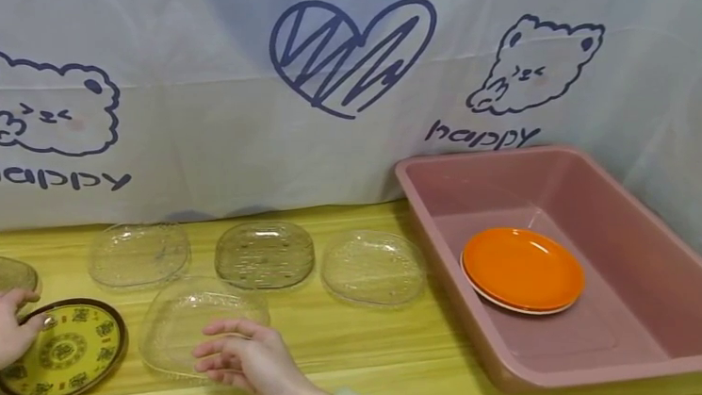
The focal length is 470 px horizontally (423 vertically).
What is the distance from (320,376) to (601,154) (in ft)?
1.856

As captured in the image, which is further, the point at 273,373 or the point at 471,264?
the point at 471,264

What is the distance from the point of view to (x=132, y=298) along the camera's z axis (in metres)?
0.598

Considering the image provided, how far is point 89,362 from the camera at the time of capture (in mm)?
524

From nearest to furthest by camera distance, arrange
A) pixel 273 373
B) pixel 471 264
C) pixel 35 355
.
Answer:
pixel 273 373, pixel 35 355, pixel 471 264

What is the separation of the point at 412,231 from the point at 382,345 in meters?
0.222

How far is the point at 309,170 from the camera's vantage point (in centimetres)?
68.8

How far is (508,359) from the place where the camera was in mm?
491

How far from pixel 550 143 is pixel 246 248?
20.79 inches

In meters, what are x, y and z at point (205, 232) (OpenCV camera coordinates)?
(-0.227, 0.060, 0.715)

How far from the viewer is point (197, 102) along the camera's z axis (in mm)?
552

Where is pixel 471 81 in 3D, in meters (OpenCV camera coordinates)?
(0.153, -0.166, 0.648)

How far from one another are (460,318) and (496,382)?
0.302 ft

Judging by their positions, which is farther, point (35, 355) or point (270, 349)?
point (35, 355)

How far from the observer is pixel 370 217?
30.70 inches

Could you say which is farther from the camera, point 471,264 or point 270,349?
point 471,264

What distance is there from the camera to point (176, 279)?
640mm

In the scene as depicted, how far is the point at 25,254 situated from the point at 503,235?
0.695 meters

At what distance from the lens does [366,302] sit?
643 mm

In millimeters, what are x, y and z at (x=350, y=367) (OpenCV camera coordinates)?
(-1, 226, 571)

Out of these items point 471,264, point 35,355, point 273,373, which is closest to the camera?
point 273,373

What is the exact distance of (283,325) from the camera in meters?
0.605

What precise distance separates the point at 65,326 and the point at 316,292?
33.1cm
